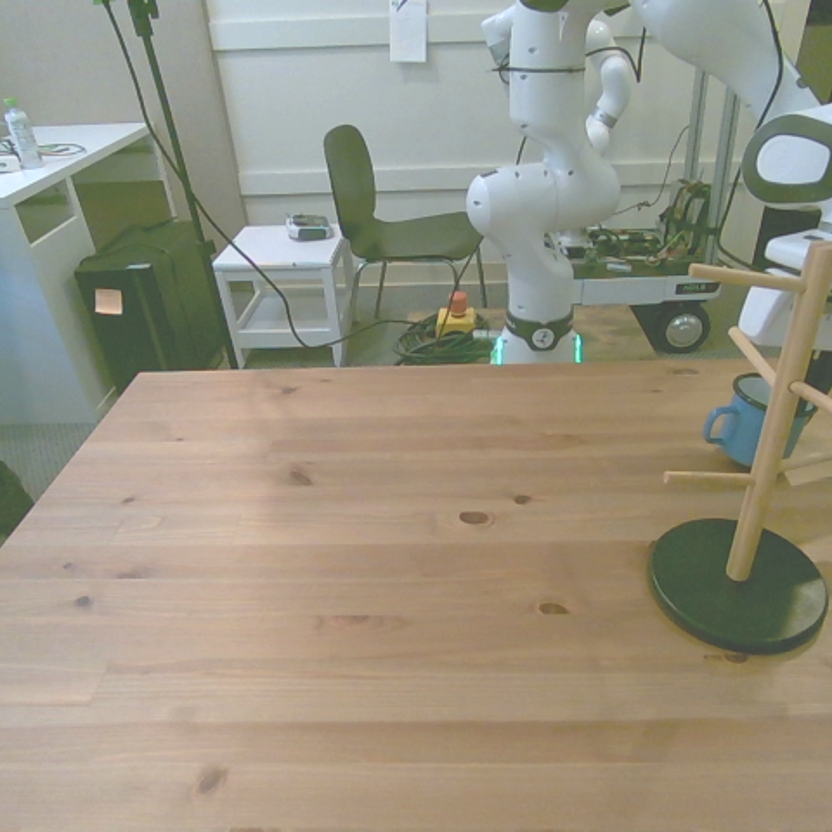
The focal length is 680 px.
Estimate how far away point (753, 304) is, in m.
0.688
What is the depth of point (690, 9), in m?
0.723
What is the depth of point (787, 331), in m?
0.687
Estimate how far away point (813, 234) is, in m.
0.680
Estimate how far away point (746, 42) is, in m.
0.758
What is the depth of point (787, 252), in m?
0.661
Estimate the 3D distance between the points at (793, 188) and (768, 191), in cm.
2.6
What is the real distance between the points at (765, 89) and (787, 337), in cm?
31.1
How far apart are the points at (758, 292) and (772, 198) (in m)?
0.101
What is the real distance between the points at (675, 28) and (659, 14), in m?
0.023
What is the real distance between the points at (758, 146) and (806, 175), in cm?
6.1
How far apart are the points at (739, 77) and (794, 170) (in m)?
0.199
